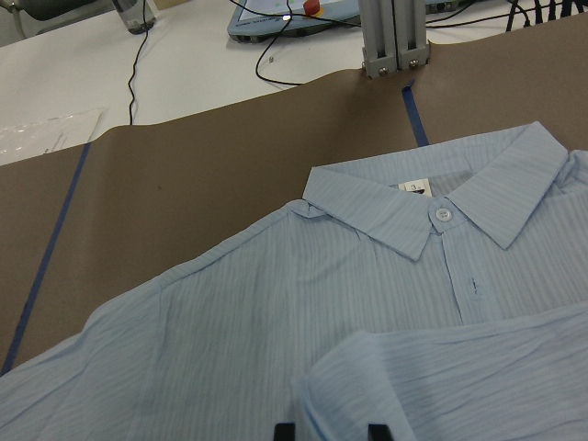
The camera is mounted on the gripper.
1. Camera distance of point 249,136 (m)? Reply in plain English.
Point 249,136 is at a depth of 0.424 m.
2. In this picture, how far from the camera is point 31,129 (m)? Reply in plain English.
The distance between the lens and point 31,129 is 0.675 m.
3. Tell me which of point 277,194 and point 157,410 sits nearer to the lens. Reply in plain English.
Out of point 277,194 and point 157,410, closest to the camera is point 157,410.
